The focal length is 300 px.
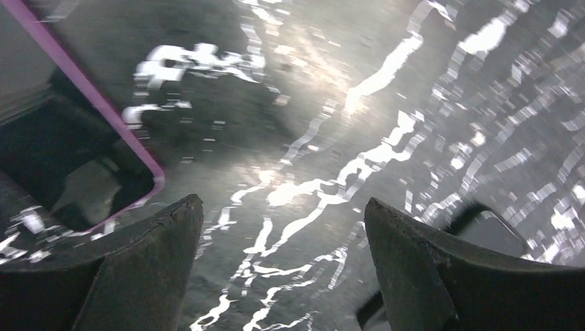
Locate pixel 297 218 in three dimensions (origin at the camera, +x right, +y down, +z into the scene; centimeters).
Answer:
(0.8, 3.5, 21.3)

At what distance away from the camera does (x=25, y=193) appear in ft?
0.567

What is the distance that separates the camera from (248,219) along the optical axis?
20.6cm

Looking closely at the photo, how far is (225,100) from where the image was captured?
17.3 cm

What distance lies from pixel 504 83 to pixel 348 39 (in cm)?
11.8

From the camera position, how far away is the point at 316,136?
191mm

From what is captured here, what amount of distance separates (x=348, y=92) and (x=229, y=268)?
0.489 feet

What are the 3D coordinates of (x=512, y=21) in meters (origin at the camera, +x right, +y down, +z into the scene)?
(0.142, -0.092, 0.185)

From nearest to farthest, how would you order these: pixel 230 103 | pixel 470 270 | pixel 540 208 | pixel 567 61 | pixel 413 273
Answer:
pixel 470 270 < pixel 413 273 < pixel 230 103 < pixel 567 61 < pixel 540 208

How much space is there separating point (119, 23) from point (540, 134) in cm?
29.0

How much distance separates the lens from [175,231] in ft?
0.379

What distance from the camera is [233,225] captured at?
20.6 centimetres

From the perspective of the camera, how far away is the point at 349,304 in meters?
0.256

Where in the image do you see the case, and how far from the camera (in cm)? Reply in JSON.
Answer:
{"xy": [90, 95], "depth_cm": 15.5}

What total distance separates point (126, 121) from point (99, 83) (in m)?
0.023

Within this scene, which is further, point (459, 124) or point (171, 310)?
point (459, 124)

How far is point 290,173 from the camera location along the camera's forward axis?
0.650ft

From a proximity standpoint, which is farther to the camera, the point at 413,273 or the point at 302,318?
the point at 302,318
